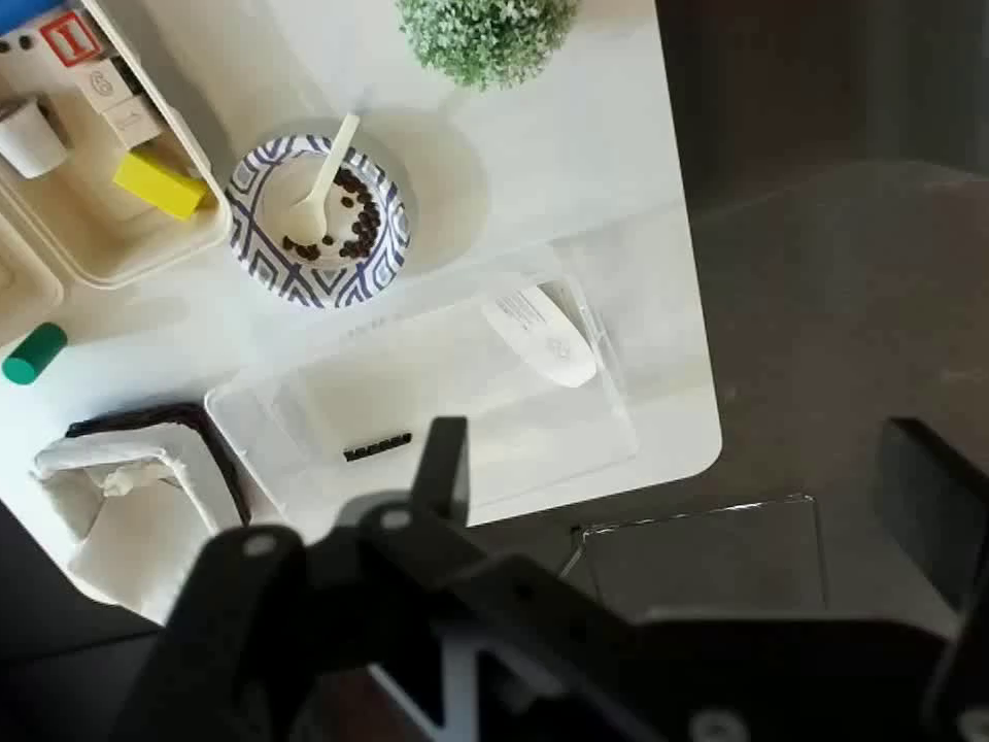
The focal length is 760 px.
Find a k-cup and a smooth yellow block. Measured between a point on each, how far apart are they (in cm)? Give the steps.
K-cup: at (27, 139), depth ≈ 56.9 cm
Smooth yellow block: at (161, 186), depth ≈ 60.5 cm
Offset in the image plane ≈ 8.7 cm
Depth offset = 60.5 - 56.9 = 3.6 cm
Total distance = √(offset in the image plane² + depth offset²) = √(8.7² + 3.6²) = 9.4 cm
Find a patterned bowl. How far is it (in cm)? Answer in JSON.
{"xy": [314, 285], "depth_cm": 66.9}
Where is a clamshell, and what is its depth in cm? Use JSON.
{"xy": [109, 232], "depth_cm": 65.3}
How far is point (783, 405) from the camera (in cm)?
181.4
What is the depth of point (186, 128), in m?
0.574
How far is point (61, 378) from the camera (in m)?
0.736
